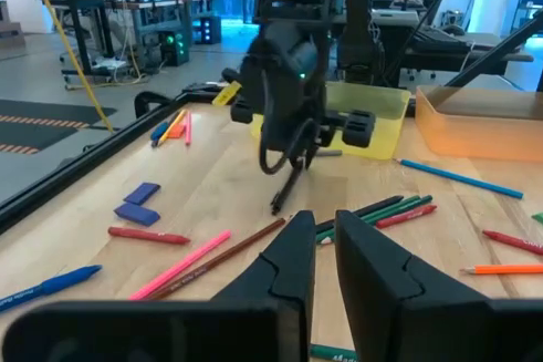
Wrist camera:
[request] How far should the end effector advance along its axis to be level with the pink pencil seen at (158,282)? (Unit: meters)
[reply] 0.155 m
[request] Project the fingertip-to-blue eraser seen at (133,213) vector onto the approach axis: how long is it? (Unit: meters)
[reply] 0.257 m
[request] On the wrist camera, does the arm need to shift up or down to be pointed dead at the pink pencil seen at (158,282)?
[reply] down
[request] How far is the pink pencil seen at (158,282) displaced sideways from the gripper fingers? (Unit: meters)
[reply] 0.125 m to the left
